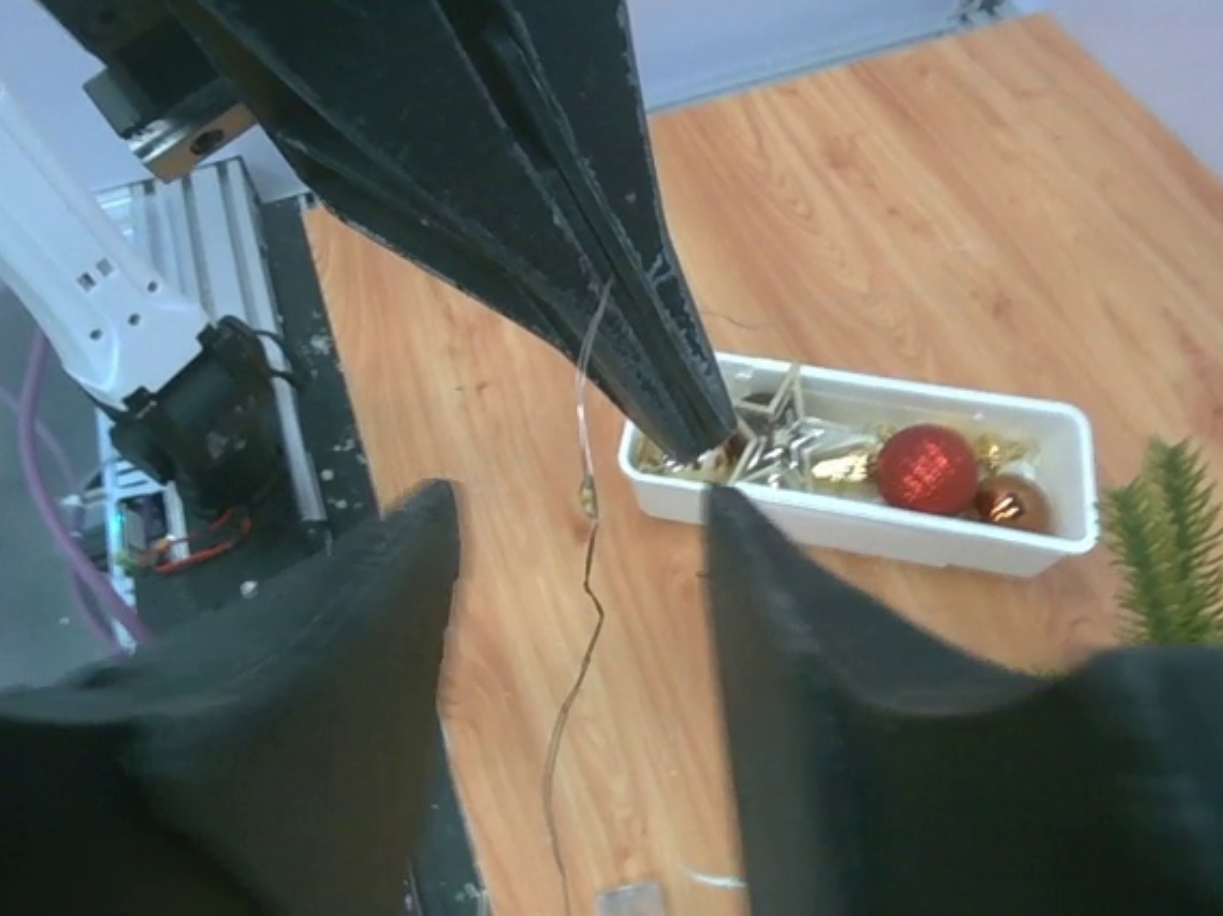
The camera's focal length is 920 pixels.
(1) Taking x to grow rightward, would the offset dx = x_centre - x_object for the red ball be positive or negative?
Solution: Negative.
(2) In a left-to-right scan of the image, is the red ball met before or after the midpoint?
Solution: After.
